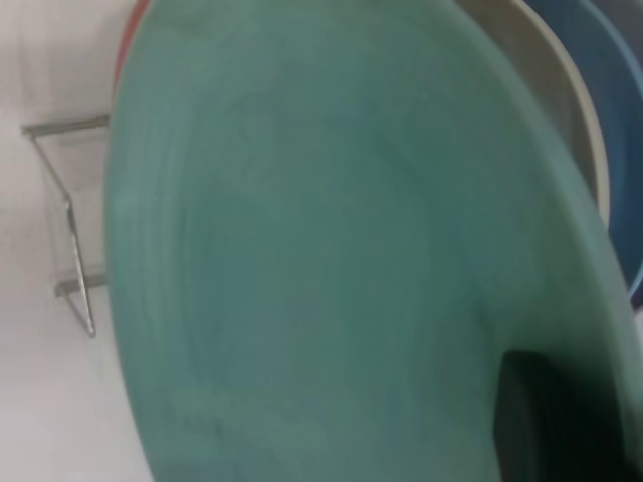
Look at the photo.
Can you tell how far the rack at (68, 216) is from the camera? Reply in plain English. 34.0 centimetres, roughly.
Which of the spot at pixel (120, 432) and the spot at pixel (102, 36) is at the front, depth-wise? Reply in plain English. Going with the spot at pixel (102, 36).
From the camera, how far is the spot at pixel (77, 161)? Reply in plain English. Looks like 33.5 centimetres.
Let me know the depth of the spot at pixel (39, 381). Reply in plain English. Approximately 35.5 centimetres.
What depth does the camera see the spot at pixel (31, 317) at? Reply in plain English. It's 34.4 centimetres away.
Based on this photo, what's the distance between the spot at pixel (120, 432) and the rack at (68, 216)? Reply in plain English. About 14.2 centimetres apart.
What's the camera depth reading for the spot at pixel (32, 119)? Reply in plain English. It's 32.0 centimetres away.
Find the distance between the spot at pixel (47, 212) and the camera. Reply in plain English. Approximately 33.4 centimetres.
